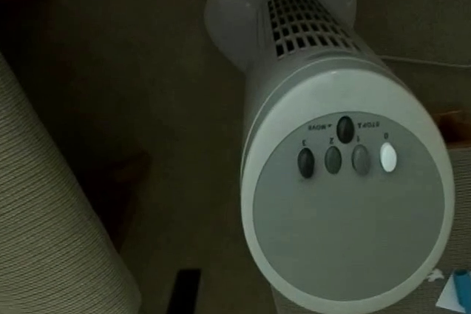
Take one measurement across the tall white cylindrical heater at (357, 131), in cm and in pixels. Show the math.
True size ≈ 12.4 cm
Endpoints: (243, 153), (430, 118)
Size in the image = √((430 − 243)² + (153 − 118)²) = 190 px
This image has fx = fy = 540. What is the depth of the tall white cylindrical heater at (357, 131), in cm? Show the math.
Distance = focal length × true size ÷ size in the image = 540 × 12.4 ÷ 190 = 35.2 cm
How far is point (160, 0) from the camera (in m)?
0.979
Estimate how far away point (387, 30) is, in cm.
100.2
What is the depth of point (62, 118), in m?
1.092
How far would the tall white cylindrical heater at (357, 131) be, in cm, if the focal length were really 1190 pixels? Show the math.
Distance = focal length × true size ÷ size in the image = 1190 × 12.4 ÷ 190 = 77.7 cm
